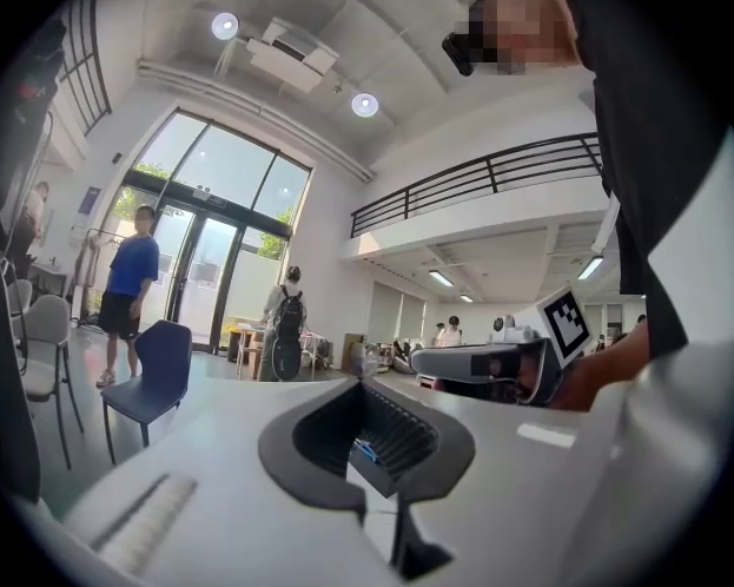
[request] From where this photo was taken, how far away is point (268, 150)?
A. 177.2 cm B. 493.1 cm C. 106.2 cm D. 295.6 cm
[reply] D
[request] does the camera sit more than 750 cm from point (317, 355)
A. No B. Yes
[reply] A
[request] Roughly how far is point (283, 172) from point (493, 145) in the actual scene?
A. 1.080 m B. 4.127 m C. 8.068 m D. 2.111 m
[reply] B
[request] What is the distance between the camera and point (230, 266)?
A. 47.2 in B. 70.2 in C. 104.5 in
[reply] C
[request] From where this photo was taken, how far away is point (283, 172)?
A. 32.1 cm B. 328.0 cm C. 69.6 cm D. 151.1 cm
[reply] B
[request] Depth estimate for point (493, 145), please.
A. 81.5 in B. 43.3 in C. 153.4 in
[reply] A
